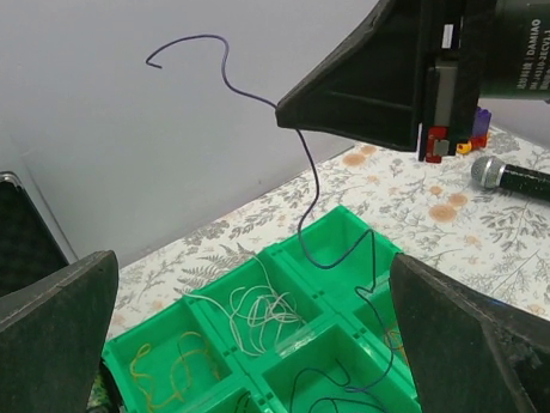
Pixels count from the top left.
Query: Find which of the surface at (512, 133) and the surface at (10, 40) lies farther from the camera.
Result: the surface at (512, 133)
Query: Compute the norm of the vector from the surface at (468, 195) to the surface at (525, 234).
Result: around 4.2 inches
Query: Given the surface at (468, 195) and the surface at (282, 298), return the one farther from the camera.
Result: the surface at (468, 195)
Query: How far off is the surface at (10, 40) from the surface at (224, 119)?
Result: around 12.3 inches
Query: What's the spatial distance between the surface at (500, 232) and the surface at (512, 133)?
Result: around 10.4 inches
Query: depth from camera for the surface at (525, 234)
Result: around 26.7 inches
